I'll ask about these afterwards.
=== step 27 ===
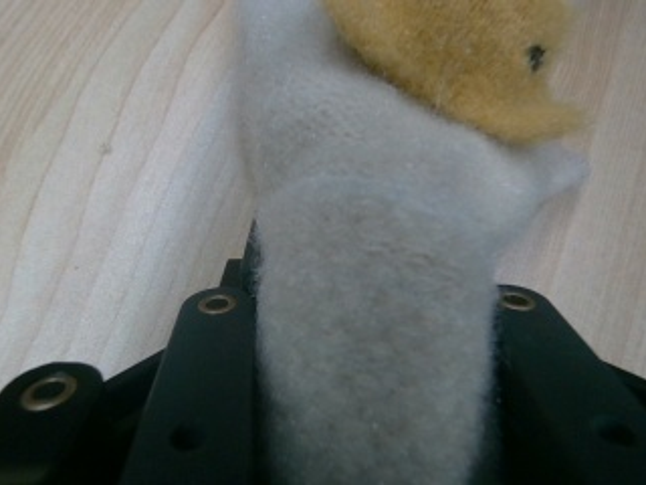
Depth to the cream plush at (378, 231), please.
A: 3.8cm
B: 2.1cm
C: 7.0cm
C
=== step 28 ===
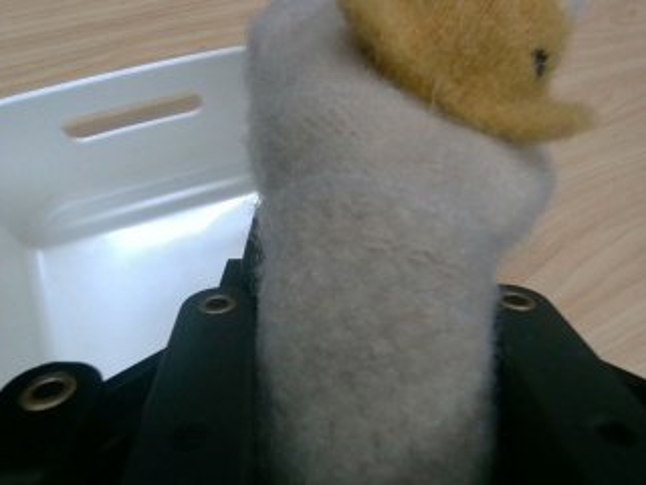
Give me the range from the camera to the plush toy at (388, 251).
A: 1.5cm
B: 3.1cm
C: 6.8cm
C
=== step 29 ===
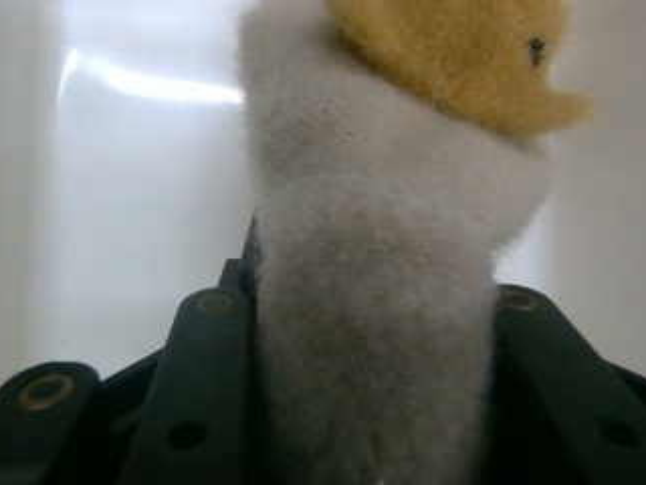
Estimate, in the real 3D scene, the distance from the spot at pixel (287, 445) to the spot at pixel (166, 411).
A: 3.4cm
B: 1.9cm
B
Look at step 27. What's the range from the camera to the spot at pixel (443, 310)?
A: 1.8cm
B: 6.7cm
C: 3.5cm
B
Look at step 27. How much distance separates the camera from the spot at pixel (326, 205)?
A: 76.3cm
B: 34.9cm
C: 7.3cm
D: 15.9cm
C
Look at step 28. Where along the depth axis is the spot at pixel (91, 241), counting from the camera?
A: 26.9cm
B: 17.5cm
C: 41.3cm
A
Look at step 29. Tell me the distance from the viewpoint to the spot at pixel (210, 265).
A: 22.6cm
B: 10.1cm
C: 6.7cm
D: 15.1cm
D
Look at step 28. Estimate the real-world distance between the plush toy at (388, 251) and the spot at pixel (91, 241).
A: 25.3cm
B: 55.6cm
A
